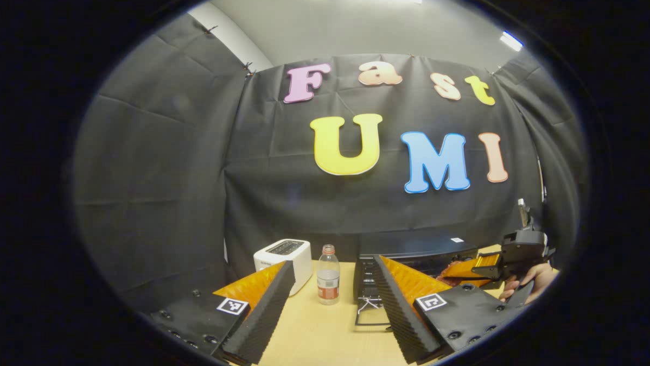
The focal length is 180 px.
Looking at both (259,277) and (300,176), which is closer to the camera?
(259,277)

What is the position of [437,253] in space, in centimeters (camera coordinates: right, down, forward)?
(27.9, 20.0, 33.5)

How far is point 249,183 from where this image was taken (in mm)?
832

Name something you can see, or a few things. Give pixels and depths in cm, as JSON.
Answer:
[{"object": "plastic bottle", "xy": [327, 275], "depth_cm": 39.1}, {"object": "white toaster", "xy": [284, 255], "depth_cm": 45.9}, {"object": "oven", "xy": [414, 250], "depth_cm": 38.1}]

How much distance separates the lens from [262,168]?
82.8 cm

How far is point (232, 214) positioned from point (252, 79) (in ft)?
3.41

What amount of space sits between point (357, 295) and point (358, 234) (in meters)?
0.35

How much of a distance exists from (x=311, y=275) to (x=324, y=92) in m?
1.02

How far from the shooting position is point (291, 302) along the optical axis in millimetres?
408

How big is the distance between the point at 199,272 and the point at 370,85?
1380 mm

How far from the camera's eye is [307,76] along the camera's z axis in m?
0.90

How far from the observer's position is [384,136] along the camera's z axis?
742mm

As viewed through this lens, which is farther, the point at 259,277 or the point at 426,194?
the point at 426,194

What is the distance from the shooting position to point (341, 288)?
19.55 inches

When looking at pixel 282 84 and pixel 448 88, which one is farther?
pixel 282 84

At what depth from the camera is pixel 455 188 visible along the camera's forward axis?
0.64 metres

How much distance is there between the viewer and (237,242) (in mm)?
818

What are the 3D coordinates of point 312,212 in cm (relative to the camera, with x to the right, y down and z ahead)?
(-5.7, 14.7, 76.5)
